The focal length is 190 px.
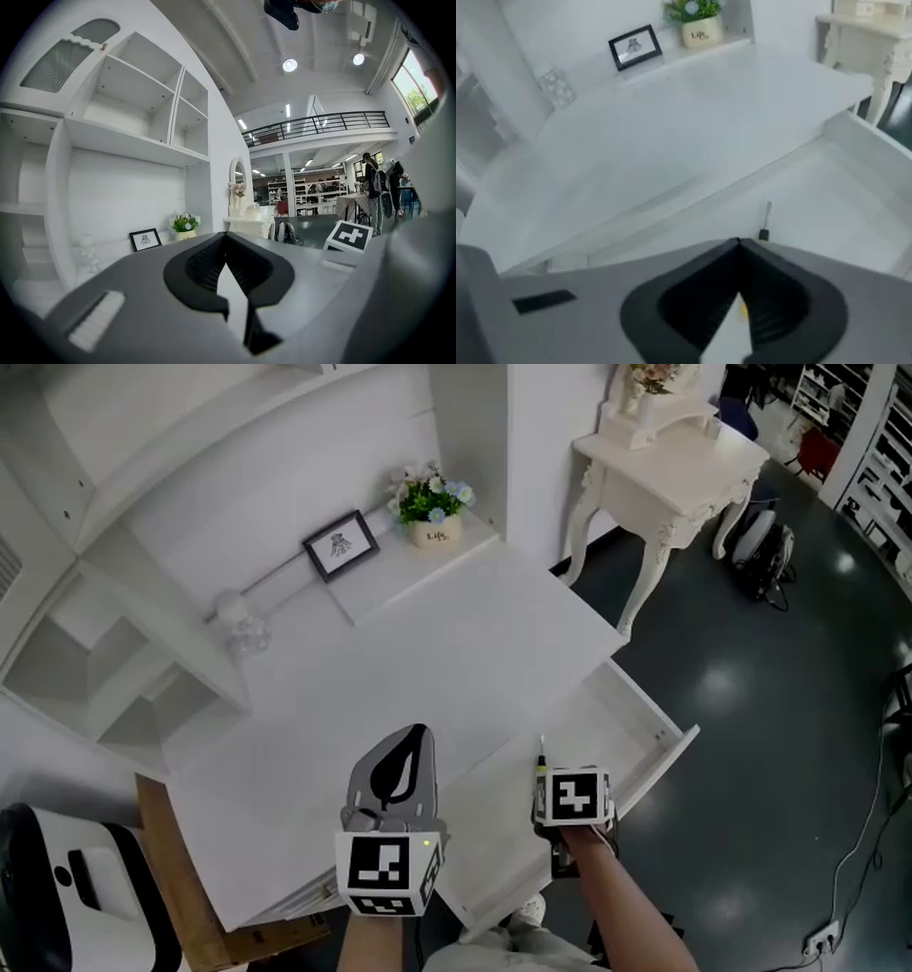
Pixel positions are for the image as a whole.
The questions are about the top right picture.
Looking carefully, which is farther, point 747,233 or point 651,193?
point 747,233

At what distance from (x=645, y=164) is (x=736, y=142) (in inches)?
4.53

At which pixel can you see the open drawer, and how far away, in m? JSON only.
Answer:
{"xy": [907, 188], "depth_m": 0.163}

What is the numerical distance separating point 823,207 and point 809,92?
0.616ft

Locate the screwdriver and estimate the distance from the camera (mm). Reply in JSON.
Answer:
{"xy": [764, 231], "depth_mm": 258}

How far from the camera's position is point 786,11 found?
1.663 feet

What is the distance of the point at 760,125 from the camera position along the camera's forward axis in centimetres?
21.2

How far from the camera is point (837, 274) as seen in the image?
0.057 metres

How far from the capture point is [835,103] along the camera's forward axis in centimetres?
18.5

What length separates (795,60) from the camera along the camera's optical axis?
29.2cm

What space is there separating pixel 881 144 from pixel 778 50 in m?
0.334

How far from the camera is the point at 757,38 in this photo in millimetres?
398

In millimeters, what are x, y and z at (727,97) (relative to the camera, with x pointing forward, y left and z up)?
(274, -65, 135)

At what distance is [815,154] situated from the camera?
298mm

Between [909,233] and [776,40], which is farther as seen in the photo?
[776,40]

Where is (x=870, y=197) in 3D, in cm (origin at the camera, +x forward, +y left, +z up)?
(21.4, -29.9, -4.1)

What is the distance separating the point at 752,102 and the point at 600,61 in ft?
1.897

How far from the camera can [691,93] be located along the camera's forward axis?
12.56 inches

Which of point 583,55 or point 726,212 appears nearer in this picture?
point 726,212
